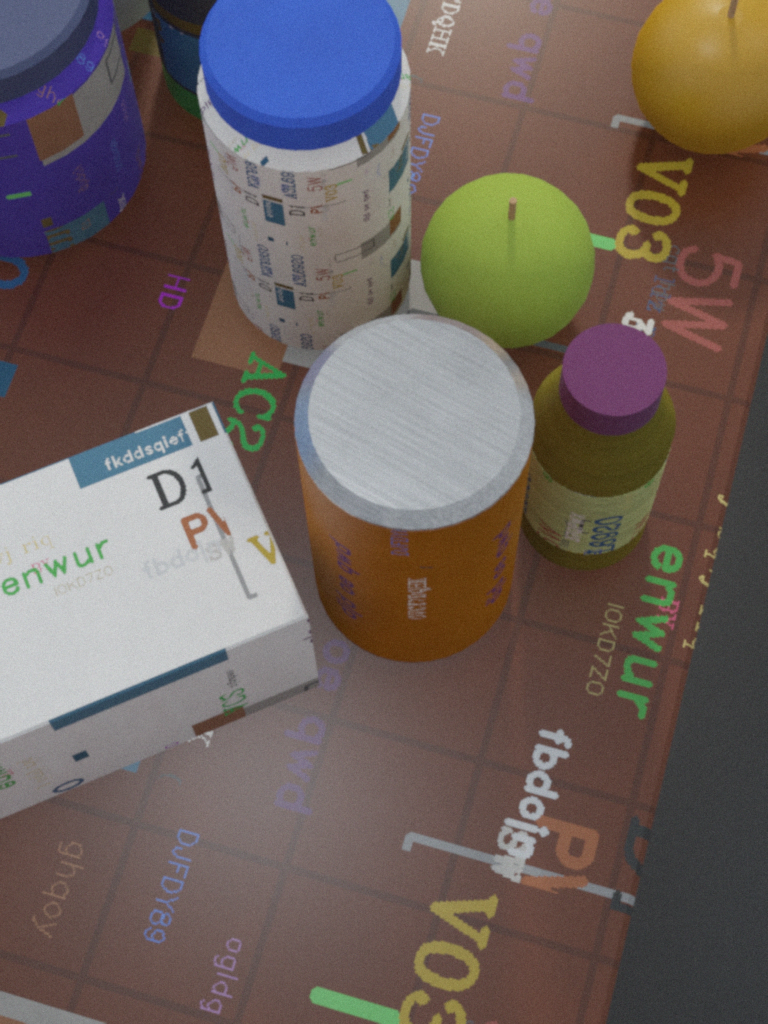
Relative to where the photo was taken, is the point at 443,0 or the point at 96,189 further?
the point at 443,0

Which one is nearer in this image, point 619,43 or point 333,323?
point 333,323

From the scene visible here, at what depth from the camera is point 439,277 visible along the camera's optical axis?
0.586m

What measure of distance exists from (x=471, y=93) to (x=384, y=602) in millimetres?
237

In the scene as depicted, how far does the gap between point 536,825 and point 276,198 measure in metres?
0.212

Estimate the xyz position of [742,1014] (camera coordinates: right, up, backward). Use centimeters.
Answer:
(29.5, -41.4, -143.3)

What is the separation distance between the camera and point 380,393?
18.79 inches

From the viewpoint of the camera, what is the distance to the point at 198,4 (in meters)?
0.596

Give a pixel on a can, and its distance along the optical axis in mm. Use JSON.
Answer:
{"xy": [414, 483], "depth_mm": 466}

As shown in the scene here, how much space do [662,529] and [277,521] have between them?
0.131m

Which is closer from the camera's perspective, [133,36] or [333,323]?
[333,323]

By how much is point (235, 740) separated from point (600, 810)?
0.119 m

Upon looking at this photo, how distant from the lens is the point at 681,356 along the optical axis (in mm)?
618

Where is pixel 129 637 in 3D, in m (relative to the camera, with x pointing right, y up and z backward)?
(-0.074, -0.037, -0.507)

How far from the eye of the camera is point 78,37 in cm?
55.8

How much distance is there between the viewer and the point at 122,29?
67.7 cm

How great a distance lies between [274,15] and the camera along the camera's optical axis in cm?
51.1

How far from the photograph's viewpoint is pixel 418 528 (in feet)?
1.527

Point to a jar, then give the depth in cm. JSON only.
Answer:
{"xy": [310, 161], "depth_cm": 51.2}
